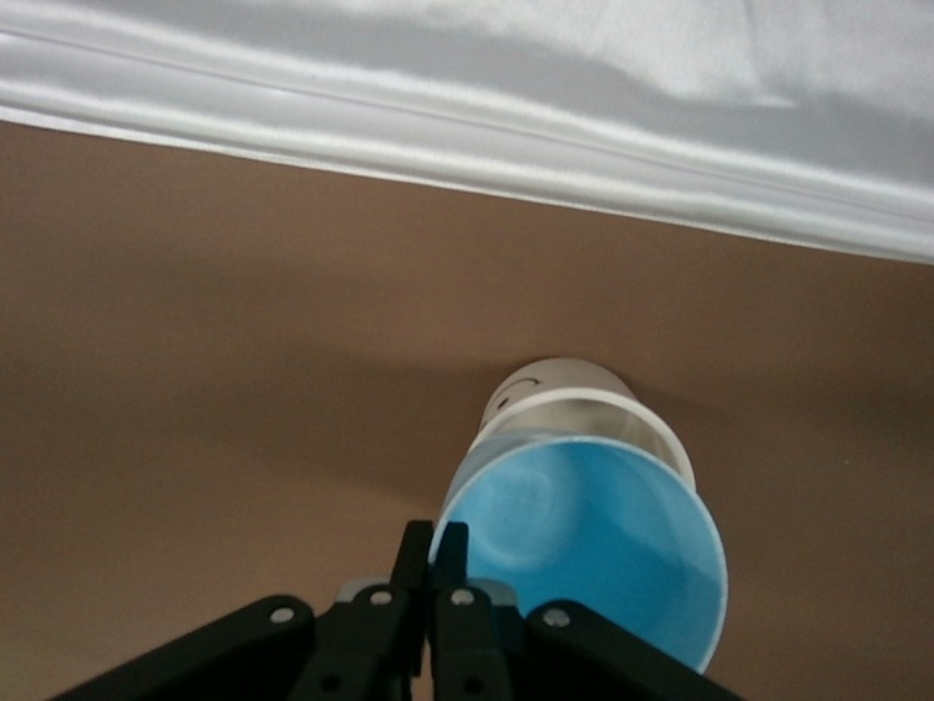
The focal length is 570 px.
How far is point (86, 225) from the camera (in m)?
0.31
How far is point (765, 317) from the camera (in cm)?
28.4
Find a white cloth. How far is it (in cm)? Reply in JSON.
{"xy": [766, 120], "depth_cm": 25.9}
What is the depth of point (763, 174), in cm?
26.4
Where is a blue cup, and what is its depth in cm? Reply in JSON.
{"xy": [575, 517], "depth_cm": 21.8}
